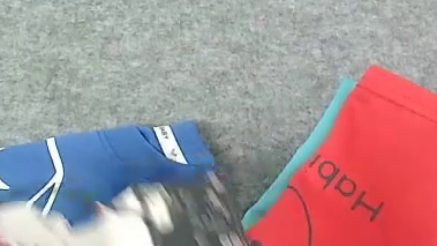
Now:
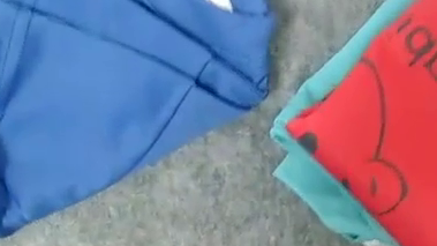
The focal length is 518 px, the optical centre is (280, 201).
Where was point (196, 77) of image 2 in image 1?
hidden
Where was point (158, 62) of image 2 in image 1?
hidden
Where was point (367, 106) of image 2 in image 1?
[296, 218]
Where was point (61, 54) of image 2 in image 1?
[57, 213]
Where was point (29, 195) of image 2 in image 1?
out of view
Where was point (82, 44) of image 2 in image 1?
[74, 203]
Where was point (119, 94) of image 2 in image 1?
hidden
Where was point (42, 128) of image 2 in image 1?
out of view
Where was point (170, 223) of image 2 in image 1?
out of view
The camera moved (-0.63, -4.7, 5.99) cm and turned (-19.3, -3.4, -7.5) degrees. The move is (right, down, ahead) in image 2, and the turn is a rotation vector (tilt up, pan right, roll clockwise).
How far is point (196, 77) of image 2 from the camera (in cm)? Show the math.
In image 1: hidden, so can't triangulate
Depth by eye ≈ 25.7 cm
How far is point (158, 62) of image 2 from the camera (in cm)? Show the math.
In image 1: hidden, so can't triangulate
Depth by eye ≈ 25.5 cm
